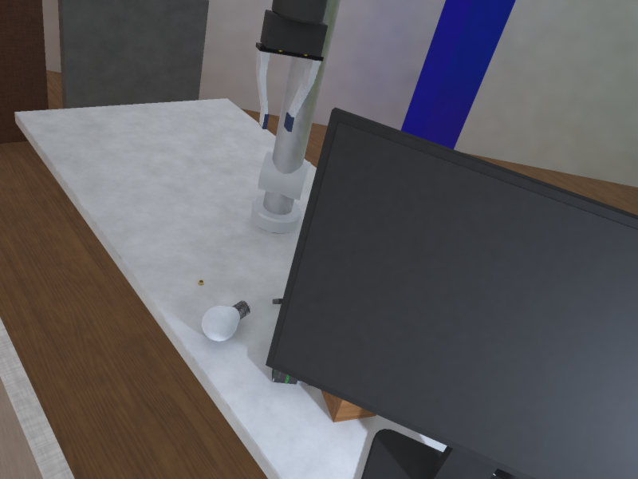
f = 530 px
is the spot at pixel x=36, y=387 behind the bulb @ x=223, y=320 depth-wise
Reply YES or NO. YES
Is the spot at pixel x=348, y=416 set back farther from the camera than the spot at pixel x=466, y=209? Reply YES or NO. YES
Find the depth of the spot at pixel x=120, y=106. (in cm) Leave out the unit. 142.7
I'm trying to tell which is farther from the camera, the spot at pixel x=399, y=469 or the spot at pixel x=447, y=312. spot at pixel x=399, y=469
In this picture, how far from the camera is the spot at pixel x=228, y=180 (cm)? Leave out the unit. 124.2
